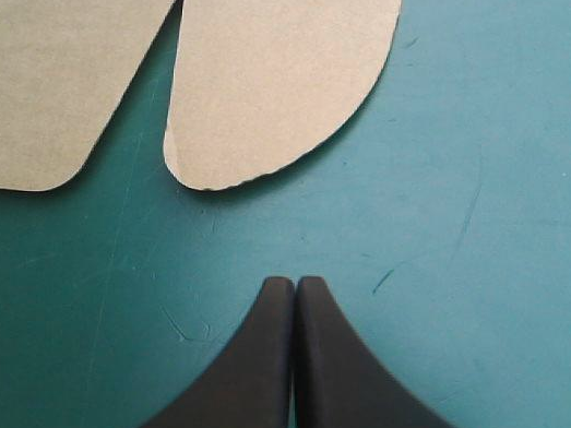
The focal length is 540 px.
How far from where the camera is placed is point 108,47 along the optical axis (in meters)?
0.242

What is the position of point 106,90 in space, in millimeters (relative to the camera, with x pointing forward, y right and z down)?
(238, -80, -55)

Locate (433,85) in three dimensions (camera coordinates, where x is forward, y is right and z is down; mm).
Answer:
(226, 63, -54)

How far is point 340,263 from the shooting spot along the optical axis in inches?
8.36

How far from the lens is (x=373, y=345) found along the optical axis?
0.671ft

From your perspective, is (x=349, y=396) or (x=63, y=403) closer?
(x=349, y=396)

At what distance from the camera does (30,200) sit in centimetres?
22.9

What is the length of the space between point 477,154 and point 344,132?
0.054 metres

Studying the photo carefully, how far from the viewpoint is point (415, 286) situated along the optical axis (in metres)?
0.208

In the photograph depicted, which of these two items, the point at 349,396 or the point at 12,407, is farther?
the point at 12,407

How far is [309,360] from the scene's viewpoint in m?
0.089

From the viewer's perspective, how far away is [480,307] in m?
0.204

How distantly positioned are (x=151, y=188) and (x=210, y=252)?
3.8 centimetres

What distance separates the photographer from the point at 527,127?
0.717ft

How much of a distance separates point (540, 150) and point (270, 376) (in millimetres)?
177

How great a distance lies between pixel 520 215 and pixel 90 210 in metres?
0.173

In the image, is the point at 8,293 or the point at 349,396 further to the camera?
the point at 8,293

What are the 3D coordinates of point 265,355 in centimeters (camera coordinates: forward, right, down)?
(8.7, -0.3, 2.2)

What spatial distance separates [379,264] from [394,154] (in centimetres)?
4.6

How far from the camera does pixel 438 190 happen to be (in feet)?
0.707

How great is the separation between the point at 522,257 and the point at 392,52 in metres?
0.099
